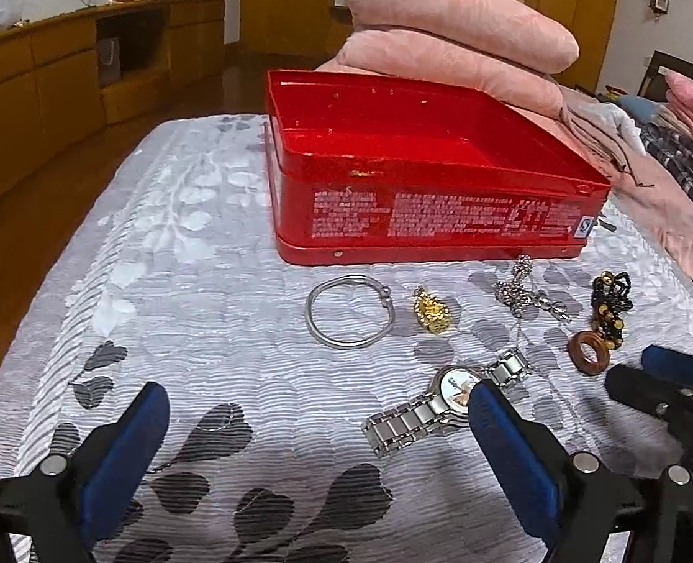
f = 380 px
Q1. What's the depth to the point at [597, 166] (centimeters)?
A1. 73.2 centimeters.

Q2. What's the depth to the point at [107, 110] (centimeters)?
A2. 140.6 centimeters.

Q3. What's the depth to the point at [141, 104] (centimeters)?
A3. 159.9 centimeters.

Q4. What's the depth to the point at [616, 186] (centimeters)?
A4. 74.2 centimeters.

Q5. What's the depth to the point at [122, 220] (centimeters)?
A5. 22.6 centimeters.

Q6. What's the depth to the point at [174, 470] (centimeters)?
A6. 12.0 centimeters.

